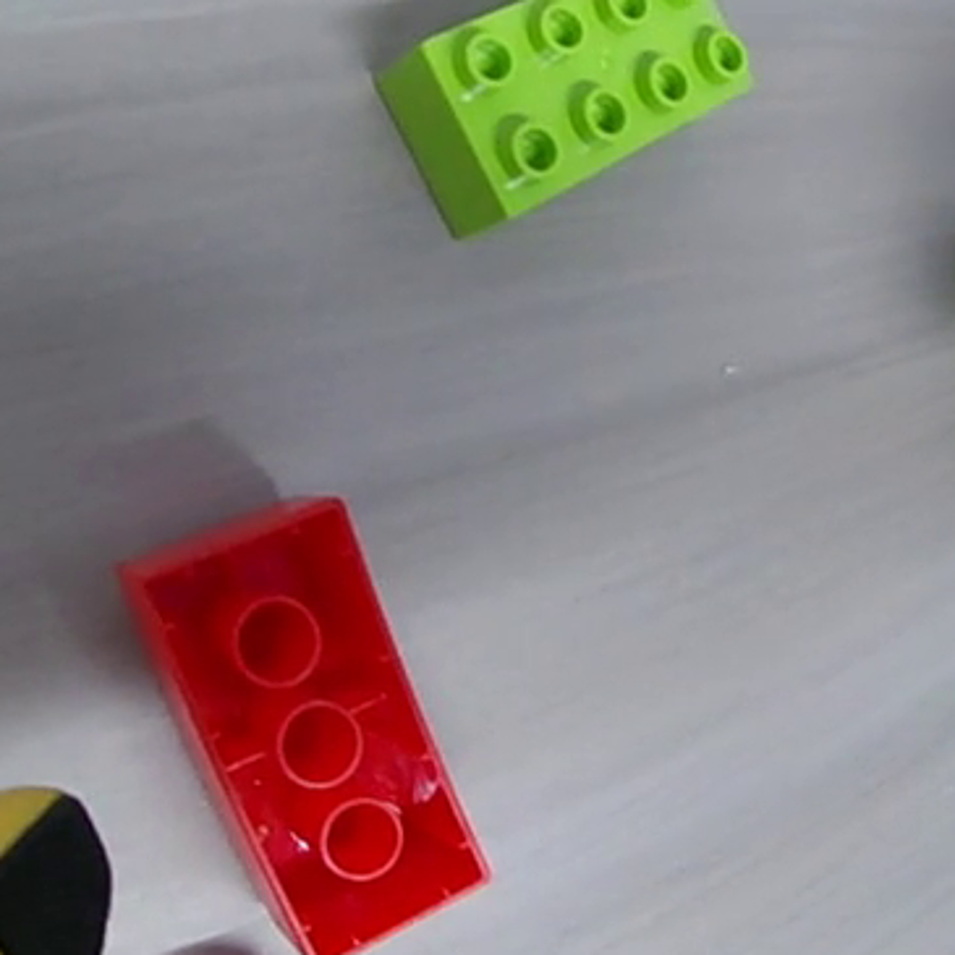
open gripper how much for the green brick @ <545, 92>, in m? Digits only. 0.032
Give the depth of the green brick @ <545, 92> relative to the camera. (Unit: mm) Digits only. 179
